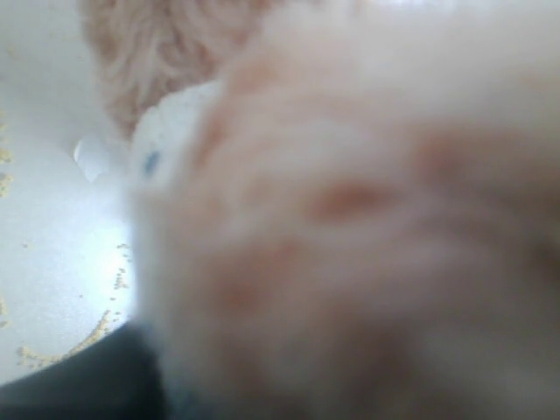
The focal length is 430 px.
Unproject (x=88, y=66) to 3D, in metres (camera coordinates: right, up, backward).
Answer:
(-0.093, 0.061, -0.213)

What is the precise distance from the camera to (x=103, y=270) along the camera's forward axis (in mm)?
226

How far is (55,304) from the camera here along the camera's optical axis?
197 mm

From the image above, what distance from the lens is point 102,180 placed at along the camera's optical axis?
0.224 meters

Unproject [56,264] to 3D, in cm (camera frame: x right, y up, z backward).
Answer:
(-10.0, -3.4, -19.7)

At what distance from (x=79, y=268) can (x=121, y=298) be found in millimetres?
38

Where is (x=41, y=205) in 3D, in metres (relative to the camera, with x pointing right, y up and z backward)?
(-0.103, -0.006, -0.189)

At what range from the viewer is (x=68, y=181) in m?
0.202

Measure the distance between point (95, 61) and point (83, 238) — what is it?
0.087 m

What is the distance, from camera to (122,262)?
0.239 meters

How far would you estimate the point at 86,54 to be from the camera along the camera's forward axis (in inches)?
8.32

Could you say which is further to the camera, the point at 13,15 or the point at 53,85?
the point at 53,85

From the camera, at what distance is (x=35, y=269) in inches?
7.35

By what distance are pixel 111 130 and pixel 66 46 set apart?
0.152ft

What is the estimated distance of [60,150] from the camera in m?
0.198

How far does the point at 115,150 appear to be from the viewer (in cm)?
23.2

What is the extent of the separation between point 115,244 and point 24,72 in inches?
3.78

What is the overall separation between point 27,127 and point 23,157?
0.013 m

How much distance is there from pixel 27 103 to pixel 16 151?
0.069 ft
